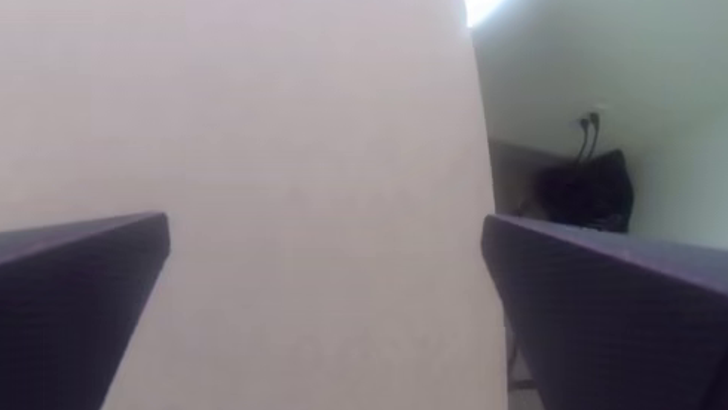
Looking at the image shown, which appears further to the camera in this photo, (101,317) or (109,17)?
(109,17)

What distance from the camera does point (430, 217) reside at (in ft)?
1.183

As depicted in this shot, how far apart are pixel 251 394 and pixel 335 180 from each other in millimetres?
147

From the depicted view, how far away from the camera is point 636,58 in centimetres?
103.7

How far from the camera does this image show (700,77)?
1.094 meters

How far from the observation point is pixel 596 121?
1315 millimetres

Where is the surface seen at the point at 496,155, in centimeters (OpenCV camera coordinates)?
(40.4, -14.2, 151.7)

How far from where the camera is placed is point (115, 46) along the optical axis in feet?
0.954

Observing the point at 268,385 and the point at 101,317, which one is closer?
the point at 101,317

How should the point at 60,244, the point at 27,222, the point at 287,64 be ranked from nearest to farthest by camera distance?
the point at 60,244
the point at 27,222
the point at 287,64

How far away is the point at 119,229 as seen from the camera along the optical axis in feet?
0.271

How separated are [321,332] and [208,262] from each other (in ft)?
0.258

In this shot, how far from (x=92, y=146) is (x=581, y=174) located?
1.531 meters

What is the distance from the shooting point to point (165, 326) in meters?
0.262

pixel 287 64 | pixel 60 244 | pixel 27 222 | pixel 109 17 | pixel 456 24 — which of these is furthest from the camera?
pixel 456 24

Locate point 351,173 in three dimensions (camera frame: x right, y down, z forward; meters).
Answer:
(-0.008, -0.021, 0.343)

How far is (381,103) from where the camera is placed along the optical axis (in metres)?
0.373

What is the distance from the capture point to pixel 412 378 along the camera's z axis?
12.54 inches

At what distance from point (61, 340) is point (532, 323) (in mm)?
80

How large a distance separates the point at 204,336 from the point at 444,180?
204 mm

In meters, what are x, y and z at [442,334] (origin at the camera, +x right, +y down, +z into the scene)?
(0.053, 0.089, 0.337)

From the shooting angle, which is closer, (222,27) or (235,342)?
(235,342)

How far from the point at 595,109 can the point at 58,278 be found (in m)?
1.388
